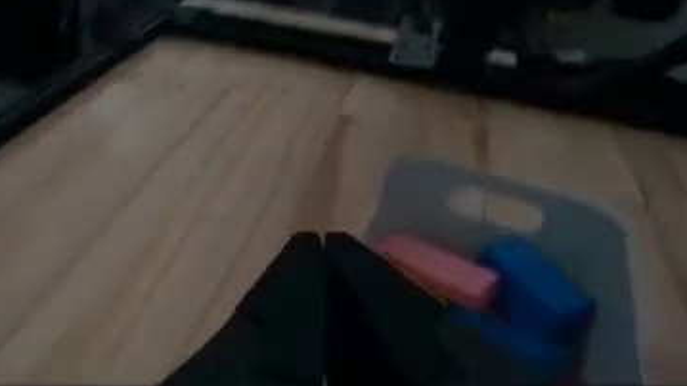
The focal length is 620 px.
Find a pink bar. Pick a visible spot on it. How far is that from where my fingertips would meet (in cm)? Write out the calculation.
Where the fingertips would meet: at (328, 267), depth ≈ 11.0 cm
Pink bar: at (437, 270), depth ≈ 36.4 cm
Ahead = object depth - fingertip depth = 36.4 - 11.0 = 25.4 cm
Right of the fingertips ≈ 8.8 cm
Down from the fingertips ≈ 4.6 cm
Distance = √(ahead² + right² + down²) = √(25.4² + 8.8² + 4.6²) = 27.3 cm
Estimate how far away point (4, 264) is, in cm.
39.0
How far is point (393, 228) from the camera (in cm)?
38.3
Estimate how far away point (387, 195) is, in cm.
37.5
